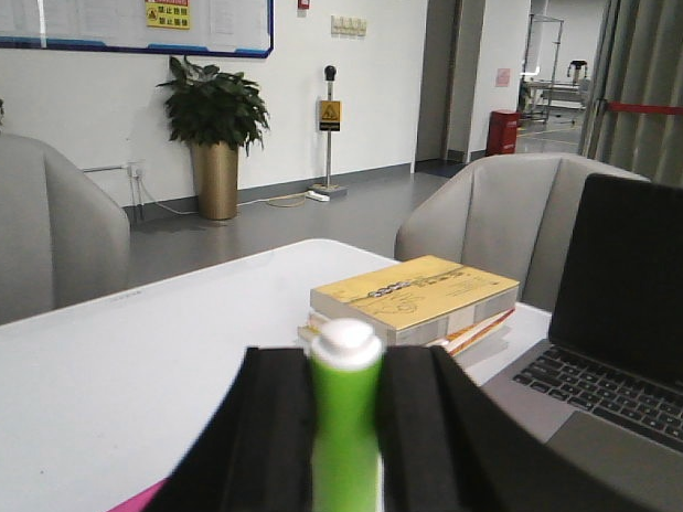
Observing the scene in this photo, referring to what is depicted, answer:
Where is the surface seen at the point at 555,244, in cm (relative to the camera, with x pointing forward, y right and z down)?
(102.1, 39.9, -2.2)

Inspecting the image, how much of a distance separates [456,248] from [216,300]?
0.529m

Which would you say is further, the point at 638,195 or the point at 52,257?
the point at 52,257

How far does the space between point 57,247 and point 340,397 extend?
1.107 m

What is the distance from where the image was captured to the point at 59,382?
0.552m

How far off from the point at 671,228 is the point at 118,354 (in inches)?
23.56

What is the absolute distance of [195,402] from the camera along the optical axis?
1.737ft

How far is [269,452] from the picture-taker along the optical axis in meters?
0.083

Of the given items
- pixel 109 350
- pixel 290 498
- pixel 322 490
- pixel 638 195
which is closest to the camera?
pixel 290 498

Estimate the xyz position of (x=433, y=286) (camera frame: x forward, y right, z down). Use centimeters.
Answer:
(65.0, 10.9, 3.6)

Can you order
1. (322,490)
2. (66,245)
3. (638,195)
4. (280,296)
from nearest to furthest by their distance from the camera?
(322,490) < (638,195) < (280,296) < (66,245)

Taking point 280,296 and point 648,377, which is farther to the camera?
point 280,296

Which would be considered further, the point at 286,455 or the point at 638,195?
the point at 638,195

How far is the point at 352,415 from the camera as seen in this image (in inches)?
4.24

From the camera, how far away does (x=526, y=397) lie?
54.3cm

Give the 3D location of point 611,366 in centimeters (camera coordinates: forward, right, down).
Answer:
(60.3, 29.4, 12.0)

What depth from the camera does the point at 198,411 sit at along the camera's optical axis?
51.6cm

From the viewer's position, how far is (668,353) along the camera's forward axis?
1.882 ft

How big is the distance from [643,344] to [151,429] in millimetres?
503

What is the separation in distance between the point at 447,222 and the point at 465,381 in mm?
996

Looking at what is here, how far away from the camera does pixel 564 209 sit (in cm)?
101.7

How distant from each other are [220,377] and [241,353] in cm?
5.2

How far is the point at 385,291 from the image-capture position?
63.5 centimetres
